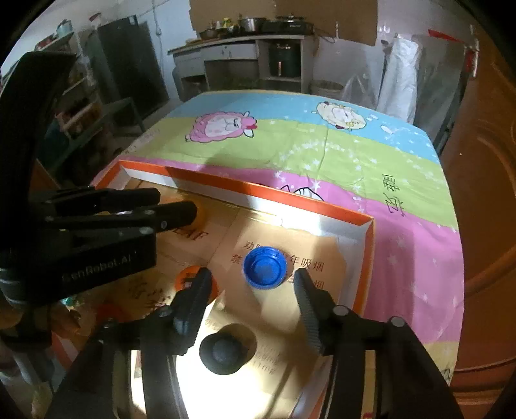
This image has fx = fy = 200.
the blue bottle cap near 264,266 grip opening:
0.03 m
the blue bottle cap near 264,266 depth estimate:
0.14 m
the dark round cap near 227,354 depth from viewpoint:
0.10 m
